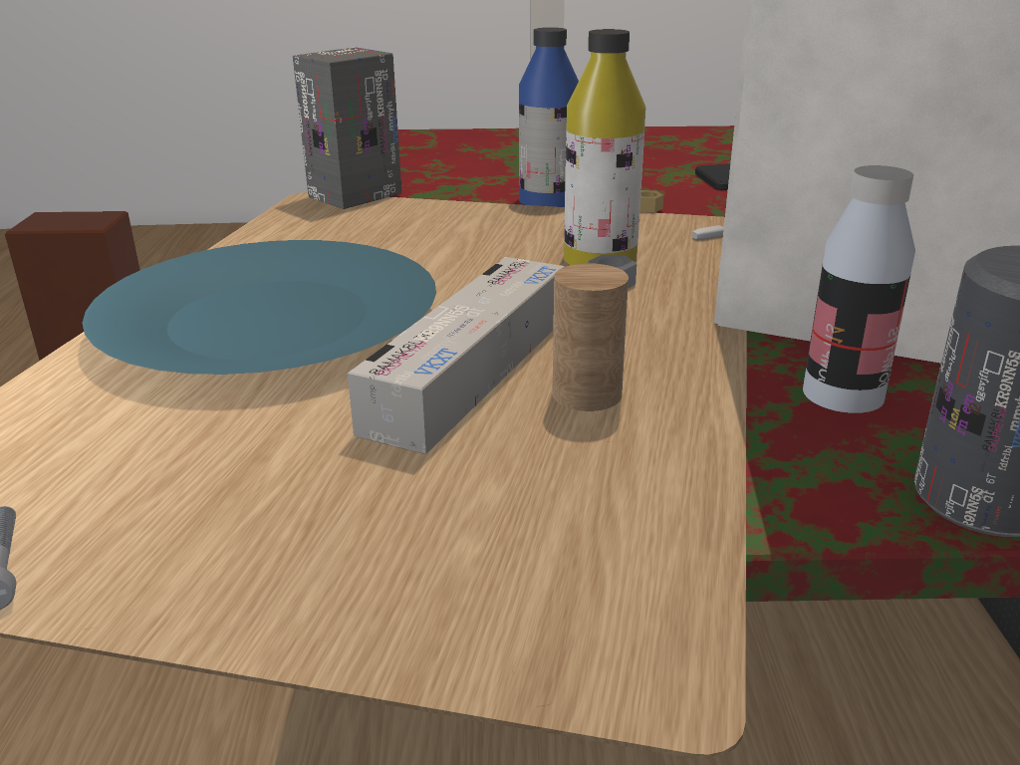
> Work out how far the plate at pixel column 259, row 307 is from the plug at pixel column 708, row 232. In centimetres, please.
38.1
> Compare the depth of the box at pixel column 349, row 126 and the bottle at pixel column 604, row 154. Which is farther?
box
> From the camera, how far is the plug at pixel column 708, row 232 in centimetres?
79.2
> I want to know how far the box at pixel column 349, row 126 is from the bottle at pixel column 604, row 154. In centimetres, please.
28.2
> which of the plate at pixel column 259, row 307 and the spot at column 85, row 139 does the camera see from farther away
spot at column 85, row 139
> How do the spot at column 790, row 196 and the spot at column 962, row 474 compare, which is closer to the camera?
spot at column 962, row 474
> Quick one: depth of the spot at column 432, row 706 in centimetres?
34.0
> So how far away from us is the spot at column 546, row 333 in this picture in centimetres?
62.0
